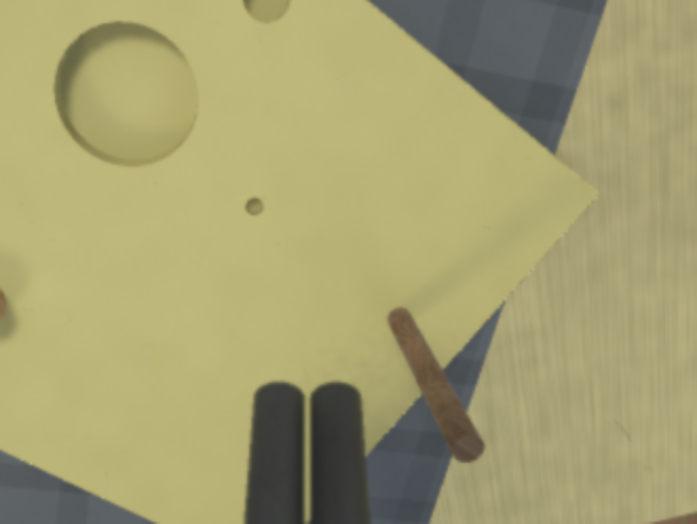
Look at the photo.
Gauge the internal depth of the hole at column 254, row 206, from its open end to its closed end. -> ~0.3 cm.
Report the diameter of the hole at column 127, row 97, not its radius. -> ~3.6 cm.
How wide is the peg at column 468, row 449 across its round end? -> ~0.7 cm.
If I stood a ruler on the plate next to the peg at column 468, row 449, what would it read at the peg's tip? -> ~6.6 cm.
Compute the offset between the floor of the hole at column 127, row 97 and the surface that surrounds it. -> ~0.8 cm.
